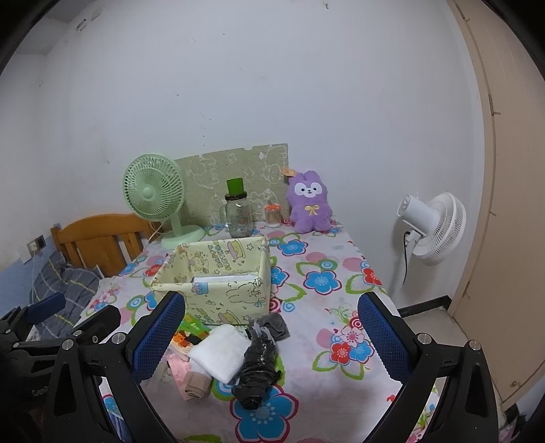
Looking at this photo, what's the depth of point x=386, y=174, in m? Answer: 0.724 m.
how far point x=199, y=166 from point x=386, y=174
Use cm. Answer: 72.9 cm.
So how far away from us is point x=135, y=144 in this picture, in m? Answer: 0.681 m.
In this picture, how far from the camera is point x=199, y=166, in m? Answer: 0.733 m.
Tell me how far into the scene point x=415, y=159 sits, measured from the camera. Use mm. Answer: 688 mm.
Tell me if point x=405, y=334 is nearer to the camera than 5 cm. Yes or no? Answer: No.
